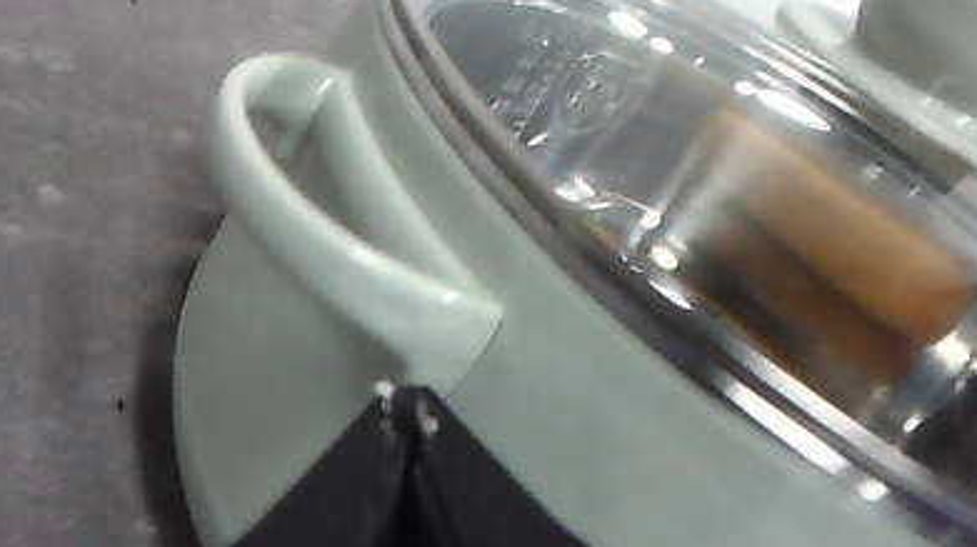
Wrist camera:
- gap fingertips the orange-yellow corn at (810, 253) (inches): 9
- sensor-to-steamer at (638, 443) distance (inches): 7
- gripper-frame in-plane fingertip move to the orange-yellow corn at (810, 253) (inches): 4 right / 2 down
